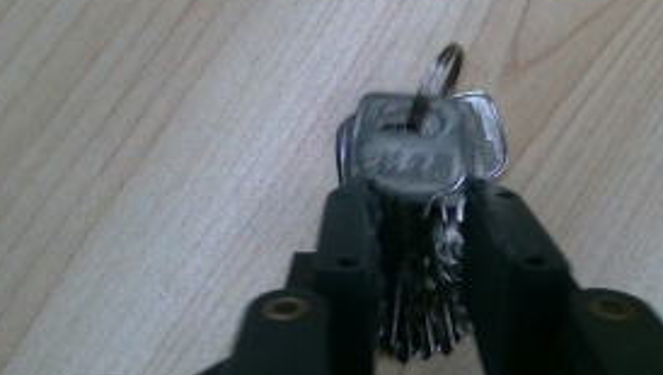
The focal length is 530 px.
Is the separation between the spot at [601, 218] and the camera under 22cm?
yes

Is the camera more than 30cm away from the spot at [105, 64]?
no

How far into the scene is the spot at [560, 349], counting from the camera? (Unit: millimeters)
70mm

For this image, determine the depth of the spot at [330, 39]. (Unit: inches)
4.6in

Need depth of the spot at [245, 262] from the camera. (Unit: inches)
4.4in

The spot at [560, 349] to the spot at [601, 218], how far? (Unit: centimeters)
5.1cm

